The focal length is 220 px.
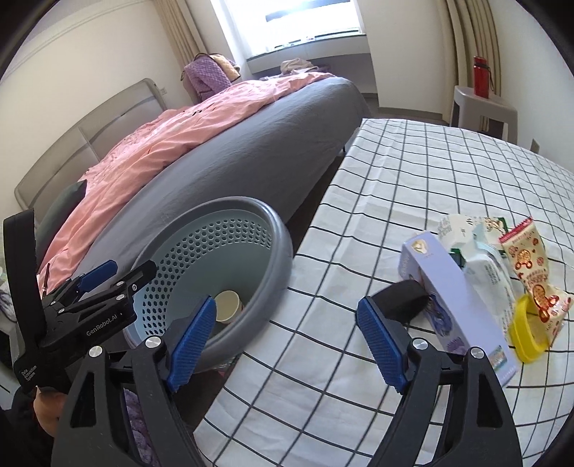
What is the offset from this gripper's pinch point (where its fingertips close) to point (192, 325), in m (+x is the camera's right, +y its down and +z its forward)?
(-0.044, 0.001, -0.042)

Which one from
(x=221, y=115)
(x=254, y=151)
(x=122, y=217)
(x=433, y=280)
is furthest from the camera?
(x=221, y=115)

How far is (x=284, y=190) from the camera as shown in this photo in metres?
0.612

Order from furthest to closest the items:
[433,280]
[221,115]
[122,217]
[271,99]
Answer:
[271,99] → [221,115] → [122,217] → [433,280]

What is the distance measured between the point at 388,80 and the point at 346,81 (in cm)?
91.1

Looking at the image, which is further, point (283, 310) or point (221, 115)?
point (221, 115)

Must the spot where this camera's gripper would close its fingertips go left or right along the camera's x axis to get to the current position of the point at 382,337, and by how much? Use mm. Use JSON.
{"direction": "right", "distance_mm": 40}

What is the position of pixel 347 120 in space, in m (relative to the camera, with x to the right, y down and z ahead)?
(0.271, -0.538, 0.856)

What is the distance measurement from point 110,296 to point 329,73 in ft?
4.134

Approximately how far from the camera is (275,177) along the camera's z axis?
574 mm

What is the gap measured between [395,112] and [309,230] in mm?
1912

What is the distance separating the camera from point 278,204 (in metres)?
0.604

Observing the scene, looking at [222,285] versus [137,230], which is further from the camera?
[222,285]

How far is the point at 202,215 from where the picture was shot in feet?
1.162

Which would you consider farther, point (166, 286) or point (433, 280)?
point (166, 286)

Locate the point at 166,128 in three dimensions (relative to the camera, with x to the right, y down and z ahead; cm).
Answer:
(-52.7, -49.0, 77.0)

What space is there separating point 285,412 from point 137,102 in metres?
2.646

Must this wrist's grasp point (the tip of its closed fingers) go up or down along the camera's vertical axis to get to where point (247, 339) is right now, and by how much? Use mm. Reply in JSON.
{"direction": "down", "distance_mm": 52}

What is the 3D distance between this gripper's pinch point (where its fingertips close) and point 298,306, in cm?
7.5

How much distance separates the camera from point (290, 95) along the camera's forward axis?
692mm

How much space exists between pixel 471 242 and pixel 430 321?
0.247 ft

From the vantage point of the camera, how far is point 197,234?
1.219 feet

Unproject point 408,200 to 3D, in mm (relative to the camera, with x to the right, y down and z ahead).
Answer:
(159, -52, 254)

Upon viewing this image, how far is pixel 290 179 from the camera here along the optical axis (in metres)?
0.625

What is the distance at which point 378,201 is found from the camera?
0.264 m

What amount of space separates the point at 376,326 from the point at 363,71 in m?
2.459

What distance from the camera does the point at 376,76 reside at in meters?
1.350
